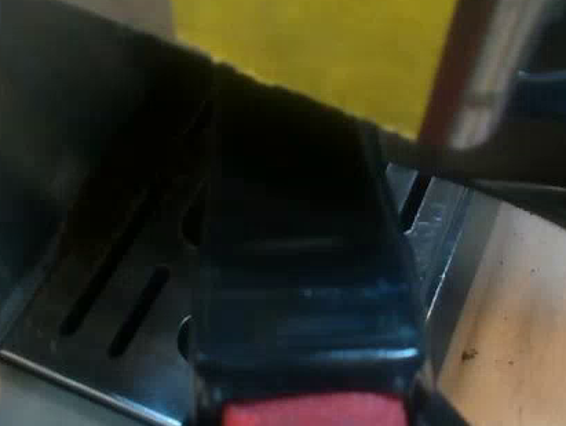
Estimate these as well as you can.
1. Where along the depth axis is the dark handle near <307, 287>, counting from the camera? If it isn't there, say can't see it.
8.9 cm
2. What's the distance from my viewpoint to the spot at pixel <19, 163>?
23.0 cm
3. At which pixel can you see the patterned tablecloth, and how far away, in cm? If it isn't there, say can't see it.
can't see it
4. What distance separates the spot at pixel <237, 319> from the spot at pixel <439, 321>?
18.3 cm
